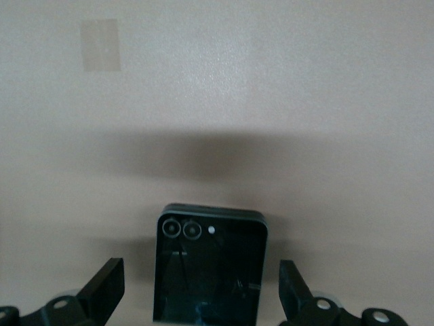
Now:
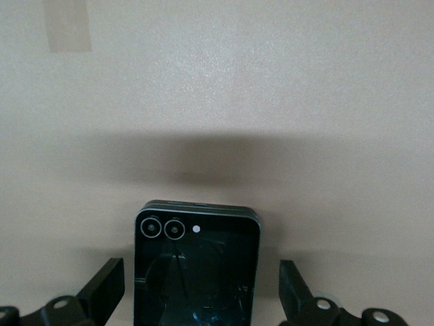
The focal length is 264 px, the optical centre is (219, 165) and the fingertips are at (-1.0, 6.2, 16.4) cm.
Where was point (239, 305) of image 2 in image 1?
[247, 302]
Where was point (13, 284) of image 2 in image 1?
[31, 269]
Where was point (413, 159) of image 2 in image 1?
[409, 155]
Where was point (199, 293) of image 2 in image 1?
[211, 289]
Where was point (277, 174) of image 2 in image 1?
[283, 171]
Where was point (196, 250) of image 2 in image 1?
[211, 248]
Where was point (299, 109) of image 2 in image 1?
[306, 109]
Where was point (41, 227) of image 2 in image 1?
[60, 217]
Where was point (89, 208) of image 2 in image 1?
[106, 201]
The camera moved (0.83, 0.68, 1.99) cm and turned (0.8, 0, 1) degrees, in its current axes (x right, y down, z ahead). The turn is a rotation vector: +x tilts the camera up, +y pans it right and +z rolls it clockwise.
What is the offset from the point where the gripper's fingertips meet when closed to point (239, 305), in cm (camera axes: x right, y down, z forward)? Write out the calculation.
In image 1: (247, 302)
Lens distortion: small
Without the rotation = (247, 302) rotated by (-0.8, 0, -1) degrees = (250, 306)
Shift in x = 250 - 239 = 11 px
Pixels from centre = 250 - 219 = 31 px
Depth = (focal length * move right - pixels from centre * move ahead) / shift = (264 * 0.83 - 31 * 1.99) / 11 = (219.12 - 61.69) / 11 = 157.43 / 11 = 14.3 cm
Right of the camera = (x - centre x) * depth / focal length = (239 - 219) * 14.3 / 264 = 1.1 cm
Down from the camera = (y - centre y) * depth / focal length = (305 - 165) * 14.3 / 264 = 7.6 cm
From the fingertips = (right, down, depth) - fingertips = (1.1, 7.6, 14.3) - (-1.0, 6.2, 16.4) = (2.1, 1.4, -2.1) cm
Would closing now pinch that exact spot? maybe
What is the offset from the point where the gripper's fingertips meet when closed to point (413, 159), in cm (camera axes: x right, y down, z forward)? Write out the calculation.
In image 1: (409, 155)
Lens distortion: too large to triangulate
Depth ~ 15.1 cm
Right of the camera ~ 11.3 cm
Down from the camera ~ -0.4 cm
From the fingertips = (right, down, depth) - fingertips = (11.3, -0.4, 15.1) - (-1.0, 6.2, 16.4) = (12.3, -6.6, -1.3) cm
Would closing now pinch that exact spot? no
